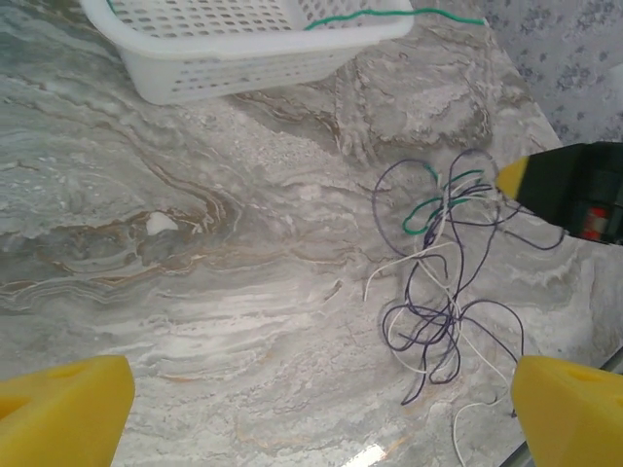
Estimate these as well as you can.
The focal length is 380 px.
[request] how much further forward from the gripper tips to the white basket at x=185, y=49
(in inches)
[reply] 7.0 inches.
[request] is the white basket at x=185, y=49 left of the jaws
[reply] Yes.
